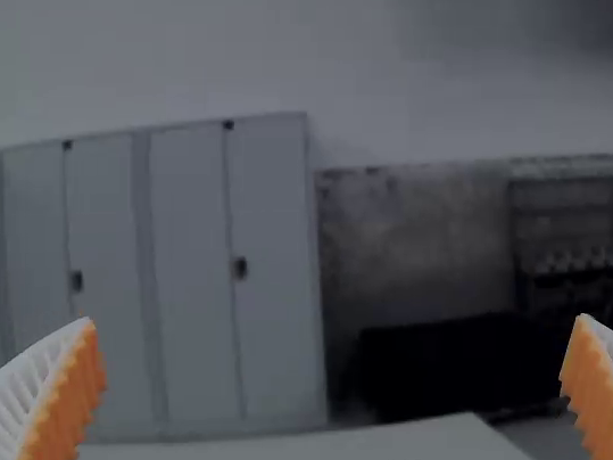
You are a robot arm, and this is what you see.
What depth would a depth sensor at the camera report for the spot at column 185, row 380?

3.61 metres

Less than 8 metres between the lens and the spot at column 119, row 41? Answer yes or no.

yes

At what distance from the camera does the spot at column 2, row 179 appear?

3.60 metres

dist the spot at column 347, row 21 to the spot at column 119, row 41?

1.58 metres

